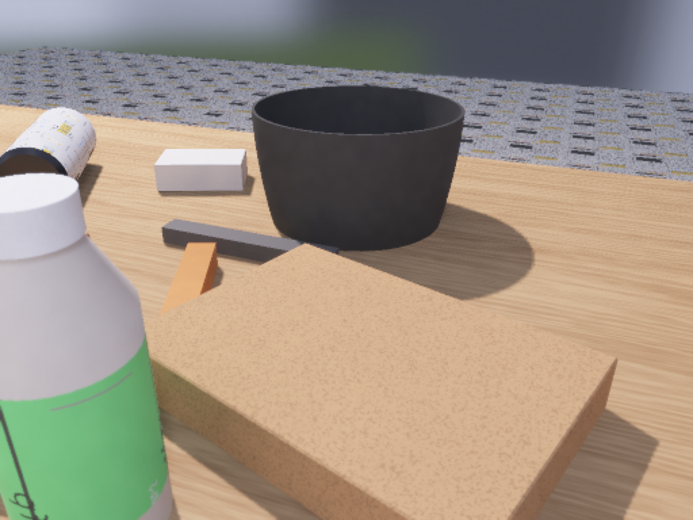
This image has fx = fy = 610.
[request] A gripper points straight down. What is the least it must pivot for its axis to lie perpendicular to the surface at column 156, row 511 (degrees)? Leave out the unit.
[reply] 90
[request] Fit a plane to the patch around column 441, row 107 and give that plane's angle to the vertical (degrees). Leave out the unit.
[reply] 2
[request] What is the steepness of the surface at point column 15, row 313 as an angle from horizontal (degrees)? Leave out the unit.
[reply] 62
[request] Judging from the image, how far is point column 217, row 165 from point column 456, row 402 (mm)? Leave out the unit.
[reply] 335
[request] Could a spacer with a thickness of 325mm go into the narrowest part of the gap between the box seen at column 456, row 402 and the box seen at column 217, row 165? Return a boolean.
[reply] False
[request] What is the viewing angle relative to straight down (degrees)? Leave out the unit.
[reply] 63
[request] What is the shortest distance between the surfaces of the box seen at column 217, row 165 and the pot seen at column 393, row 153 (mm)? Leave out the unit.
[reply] 37
